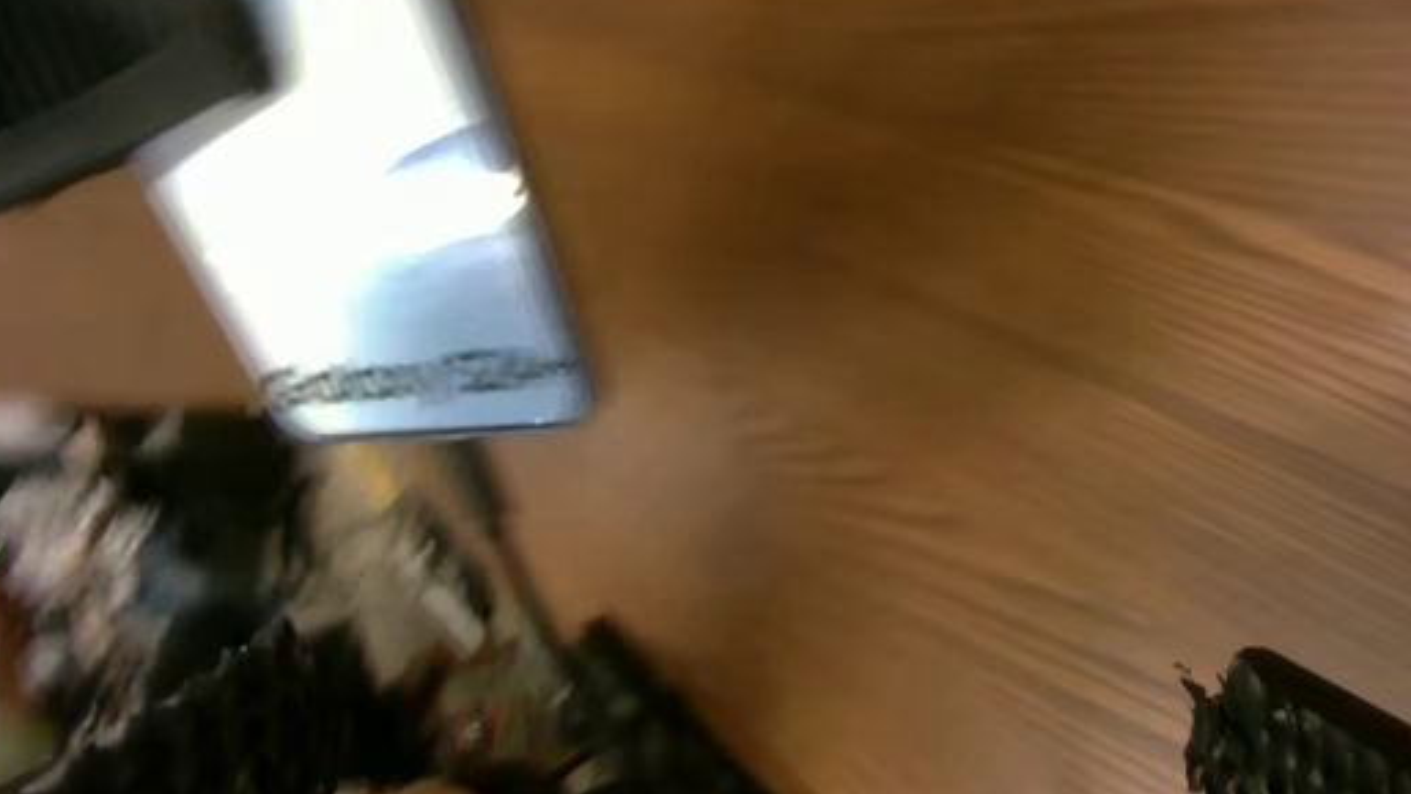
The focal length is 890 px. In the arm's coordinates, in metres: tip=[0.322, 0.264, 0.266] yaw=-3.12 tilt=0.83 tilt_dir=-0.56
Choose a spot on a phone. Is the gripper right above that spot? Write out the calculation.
Phone: at (344, 199)
Where the gripper would land: (1351, 466)
Gap right in the picture ≈ -0.097 m
Gap up in the picture ≈ 0.063 m
Picture right, in the arm's axes = (cos(yaw), sin(yaw)) = (cos(-3.12), sin(-3.12)) = (-1.000, -0.022)
Picture up, in the arm's axes = (-sin(yaw), cos(yaw)) = (0.022, -1.000)
Move = gap right × picture right + gap up × picture up = -0.097 × (-1.000, -0.022) + 0.063 × (0.022, -1.000) = (0.098, -0.061) m
Goal = tip + move = (0.322, 0.264) + (0.098, -0.061) = (0.420, 0.203) m
Distance to move = √(0.098² + (-0.061)²) = 0.115 m
Lined up (within 0.02 m)? 0.115 ≥ 0.02, so no
